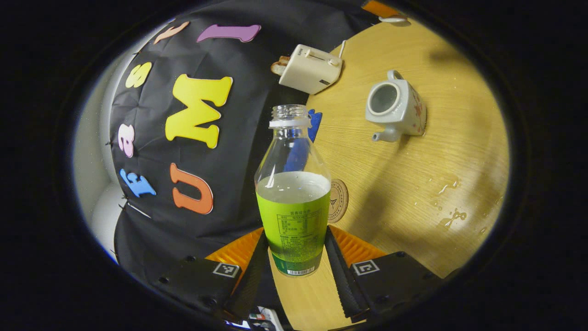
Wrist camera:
Hey, which is nearer the camera, pixel (364, 162) or pixel (200, 201)? Use a full sentence. Measured from the camera, the closer of pixel (364, 162) and pixel (200, 201) is pixel (364, 162).
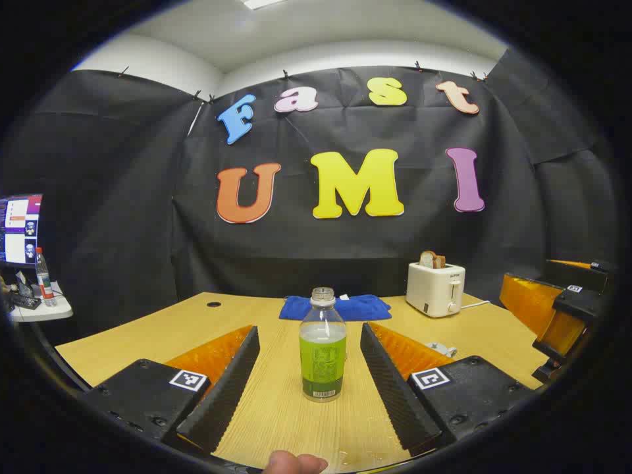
Hey, which is nearer the camera, the wooden table at (164, 332) or the folded blue towel at (342, 307)? Use a full sentence. Measured from the camera, the closer of the wooden table at (164, 332) and the folded blue towel at (342, 307) is the wooden table.
